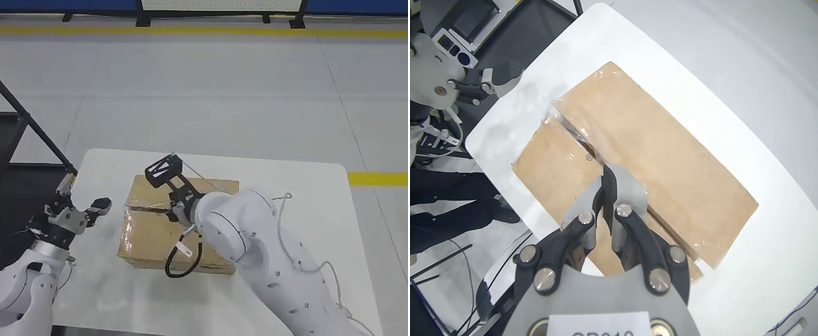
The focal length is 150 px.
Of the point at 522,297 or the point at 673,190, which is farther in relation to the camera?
the point at 673,190

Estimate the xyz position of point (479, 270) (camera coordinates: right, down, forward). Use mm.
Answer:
(-1063, 836, 1192)

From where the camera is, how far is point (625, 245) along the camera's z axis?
8.2 centimetres

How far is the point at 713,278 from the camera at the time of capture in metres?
0.361

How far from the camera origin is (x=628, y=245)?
0.078m

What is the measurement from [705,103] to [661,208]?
12.59 inches

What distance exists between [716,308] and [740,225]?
32.2 centimetres

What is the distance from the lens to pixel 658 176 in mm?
224

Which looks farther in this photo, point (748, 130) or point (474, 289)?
point (474, 289)

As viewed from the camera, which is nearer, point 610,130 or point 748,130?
point 610,130

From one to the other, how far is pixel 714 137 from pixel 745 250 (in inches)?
11.26

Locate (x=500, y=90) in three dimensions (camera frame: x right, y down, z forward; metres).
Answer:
(-0.131, -0.093, 0.176)

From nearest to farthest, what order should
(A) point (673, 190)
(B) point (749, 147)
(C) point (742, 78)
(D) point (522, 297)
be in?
(D) point (522, 297)
(A) point (673, 190)
(B) point (749, 147)
(C) point (742, 78)

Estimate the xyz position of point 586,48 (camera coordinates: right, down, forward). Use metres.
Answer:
(-0.064, -0.340, 0.418)

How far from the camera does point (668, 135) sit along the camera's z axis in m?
0.228

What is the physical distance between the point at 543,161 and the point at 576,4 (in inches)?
26.92

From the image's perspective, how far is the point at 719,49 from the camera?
98.5 cm

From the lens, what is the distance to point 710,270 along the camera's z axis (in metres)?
0.362

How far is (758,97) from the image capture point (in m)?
0.944

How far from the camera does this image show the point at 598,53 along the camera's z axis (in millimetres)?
413

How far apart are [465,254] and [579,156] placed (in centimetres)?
167.2

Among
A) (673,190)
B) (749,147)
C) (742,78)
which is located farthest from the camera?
(742,78)

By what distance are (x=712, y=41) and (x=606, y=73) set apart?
129.3 centimetres
